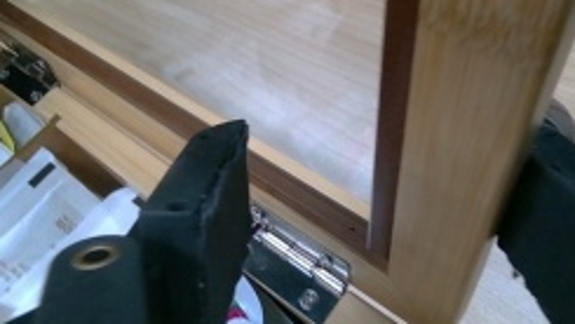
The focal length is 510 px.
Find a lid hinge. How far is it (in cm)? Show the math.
Position in the image: (292, 266)
Edge pixels: (271, 290), (306, 237)
Apparent size = sqrt((306 - 271)^2 + (290 - 237)^2) = 64 px
Real size ≈ 1.7 cm
Depth = focal length * real size / apparent size = 510 * 1.7 / 64 = 13.5 cm
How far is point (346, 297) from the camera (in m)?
0.130
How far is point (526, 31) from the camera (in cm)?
6.4
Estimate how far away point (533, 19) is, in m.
0.062
